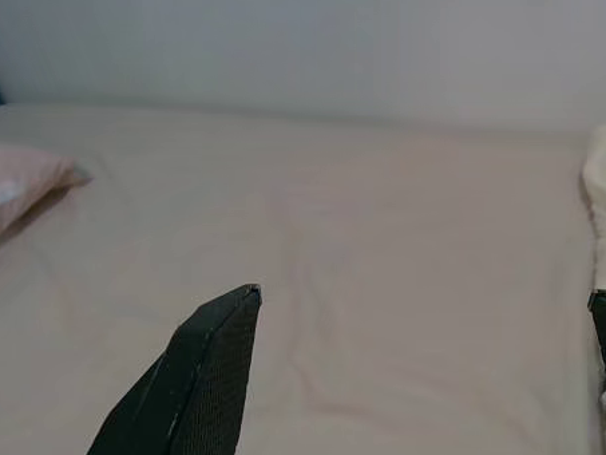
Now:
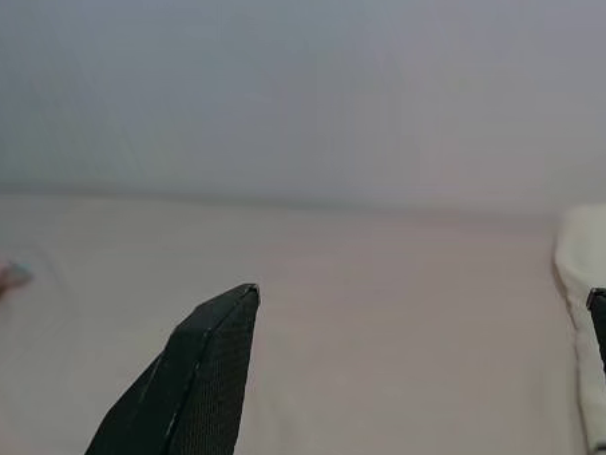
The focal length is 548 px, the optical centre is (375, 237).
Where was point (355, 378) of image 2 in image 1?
[387, 272]
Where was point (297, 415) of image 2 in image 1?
[335, 301]
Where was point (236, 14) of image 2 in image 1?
out of view
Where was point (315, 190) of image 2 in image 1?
[352, 104]
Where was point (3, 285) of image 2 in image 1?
[67, 184]
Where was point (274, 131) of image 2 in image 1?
[314, 44]
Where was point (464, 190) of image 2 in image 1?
[498, 106]
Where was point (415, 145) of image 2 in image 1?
[452, 59]
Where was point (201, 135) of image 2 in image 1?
[243, 47]
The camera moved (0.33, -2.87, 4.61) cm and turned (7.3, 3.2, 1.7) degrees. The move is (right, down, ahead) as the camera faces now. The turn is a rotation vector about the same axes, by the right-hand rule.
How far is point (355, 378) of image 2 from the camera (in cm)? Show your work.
Same point in image 1: (387, 272)
Lens distortion: small
Corrected for the turn = (387, 272) rotated by (-7.3, -3.2, -1.7) degrees = (358, 343)
Parallax in y = 343 − 378 = -35 px
Pixels from centre = 343 − 237 = 106 px
Depth = (focal length × move down − pixels from centre × move ahead) / parallax = (548 × (-2.87) − 106 × 4.61) / (-35) = (-1572.76 − 488.66) / (-35) = -2061.42 / (-35) = 58.9 cm
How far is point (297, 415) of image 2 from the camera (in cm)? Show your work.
Same point in image 1: (335, 301)
Lens distortion: small
Corrected for the turn = (335, 301) rotated by (-7.3, -3.2, -1.7) degrees = (306, 375)
Parallax in y = 375 − 415 = -40 px
Pixels from centre = 375 − 237 = 138 px
Depth = (focal length × move down − pixels from centre × move ahead) / parallax = (548 × (-2.87) − 138 × 4.61) / (-40) = (-1572.76 − 636.18) / (-40) = -2208.94 / (-40) = 55.2 cm
